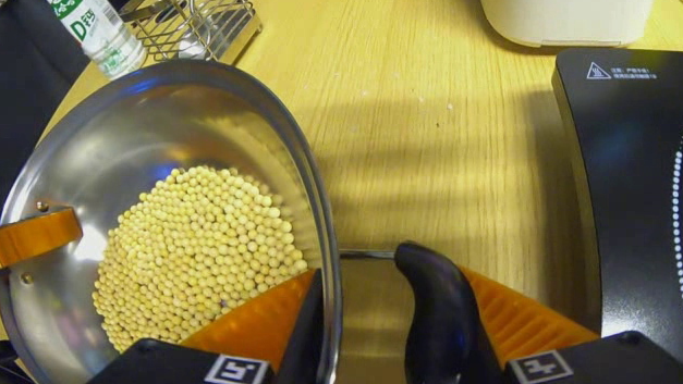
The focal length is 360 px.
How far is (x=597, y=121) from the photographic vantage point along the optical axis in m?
0.12

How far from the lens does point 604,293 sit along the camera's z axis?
9.3cm

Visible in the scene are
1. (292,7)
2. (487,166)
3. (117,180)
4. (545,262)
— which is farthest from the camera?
(292,7)

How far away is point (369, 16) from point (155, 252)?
10.69 inches

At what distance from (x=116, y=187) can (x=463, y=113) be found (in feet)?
0.82

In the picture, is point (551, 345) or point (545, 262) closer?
point (551, 345)

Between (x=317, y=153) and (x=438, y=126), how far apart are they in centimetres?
7.6

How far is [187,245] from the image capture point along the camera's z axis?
20.8 cm

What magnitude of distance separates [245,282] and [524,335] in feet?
0.48

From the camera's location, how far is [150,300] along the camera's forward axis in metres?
0.20

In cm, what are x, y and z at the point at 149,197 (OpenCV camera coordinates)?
(-14.1, 1.1, 23.0)

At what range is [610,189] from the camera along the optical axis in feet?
0.35

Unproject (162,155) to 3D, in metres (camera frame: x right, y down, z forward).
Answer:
(-0.127, -0.023, 0.224)

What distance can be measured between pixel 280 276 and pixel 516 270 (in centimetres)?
12.0

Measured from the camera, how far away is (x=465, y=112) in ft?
0.64

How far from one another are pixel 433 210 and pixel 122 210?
221 millimetres

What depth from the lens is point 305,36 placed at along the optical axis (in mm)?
275

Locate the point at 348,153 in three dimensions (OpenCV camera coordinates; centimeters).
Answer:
(0.4, -2.6, 20.7)

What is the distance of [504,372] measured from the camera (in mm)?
69

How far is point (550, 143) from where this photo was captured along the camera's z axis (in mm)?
168

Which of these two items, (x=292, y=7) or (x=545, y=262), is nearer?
(x=545, y=262)

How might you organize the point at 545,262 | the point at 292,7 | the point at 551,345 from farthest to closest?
the point at 292,7 → the point at 545,262 → the point at 551,345
